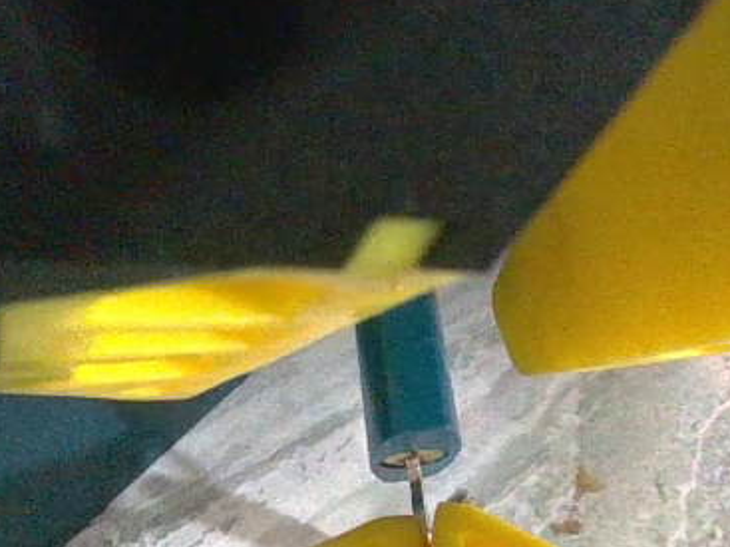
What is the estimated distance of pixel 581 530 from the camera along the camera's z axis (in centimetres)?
11.9

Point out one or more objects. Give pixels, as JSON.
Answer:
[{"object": "key", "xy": [418, 484]}]

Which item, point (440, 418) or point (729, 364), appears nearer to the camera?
point (440, 418)

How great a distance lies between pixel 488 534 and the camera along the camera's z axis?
81mm

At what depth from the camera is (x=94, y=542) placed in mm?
132

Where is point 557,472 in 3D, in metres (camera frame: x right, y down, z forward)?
(0.031, 0.032, 0.125)

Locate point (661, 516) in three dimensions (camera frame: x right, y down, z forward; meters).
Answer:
(0.046, 0.038, 0.118)

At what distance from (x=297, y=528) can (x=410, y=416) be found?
42mm

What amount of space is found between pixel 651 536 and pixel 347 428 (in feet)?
0.170

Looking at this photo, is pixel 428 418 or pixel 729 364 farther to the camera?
pixel 729 364

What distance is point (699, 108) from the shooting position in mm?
82

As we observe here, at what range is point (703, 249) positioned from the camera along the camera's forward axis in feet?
0.274

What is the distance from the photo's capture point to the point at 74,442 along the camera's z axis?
0.397 ft

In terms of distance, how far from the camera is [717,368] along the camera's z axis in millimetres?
129

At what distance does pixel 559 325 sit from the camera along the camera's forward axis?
10.5cm

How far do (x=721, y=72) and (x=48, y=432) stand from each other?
10.1cm

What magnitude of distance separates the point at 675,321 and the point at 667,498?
45mm
